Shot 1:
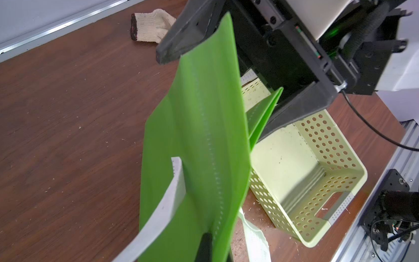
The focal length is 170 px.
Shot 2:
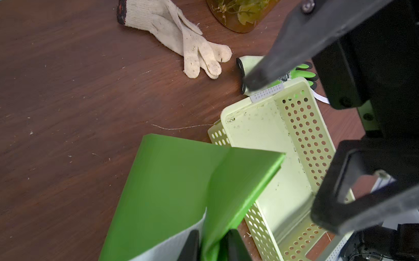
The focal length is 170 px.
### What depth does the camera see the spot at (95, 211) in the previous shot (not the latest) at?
11 inches

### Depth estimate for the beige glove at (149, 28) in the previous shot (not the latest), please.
15 inches

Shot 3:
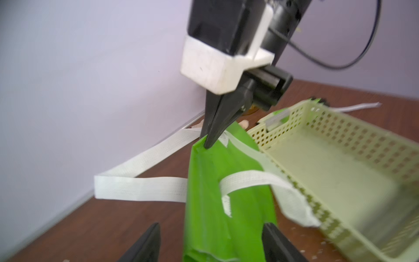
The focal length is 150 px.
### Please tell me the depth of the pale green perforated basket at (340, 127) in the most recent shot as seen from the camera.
14 inches

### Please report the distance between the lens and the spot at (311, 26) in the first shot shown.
5 inches

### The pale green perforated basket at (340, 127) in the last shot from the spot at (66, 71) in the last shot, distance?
26 inches

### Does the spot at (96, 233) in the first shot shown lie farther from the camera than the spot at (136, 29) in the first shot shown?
nope

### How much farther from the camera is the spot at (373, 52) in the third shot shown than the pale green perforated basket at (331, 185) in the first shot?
5 inches

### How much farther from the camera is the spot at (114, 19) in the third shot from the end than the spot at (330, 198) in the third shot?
4 inches

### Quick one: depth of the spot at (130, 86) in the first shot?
14 inches

